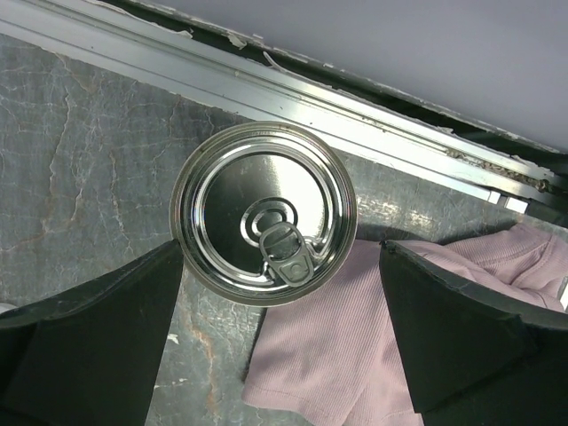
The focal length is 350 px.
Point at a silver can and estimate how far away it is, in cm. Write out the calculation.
Location: (263, 208)
Edges: (227, 130), (301, 296)
Size in the image = √((301 - 227)² + (296 - 130)²) = 182 px
True size ≈ 8.4 cm
Depth = focal length · true size / size in the image = 350 · 8.4 / 182 = 16.2 cm
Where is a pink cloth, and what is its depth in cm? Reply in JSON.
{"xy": [326, 364], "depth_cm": 24.5}
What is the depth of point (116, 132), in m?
0.25
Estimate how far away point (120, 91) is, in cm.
24.3
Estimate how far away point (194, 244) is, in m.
0.16
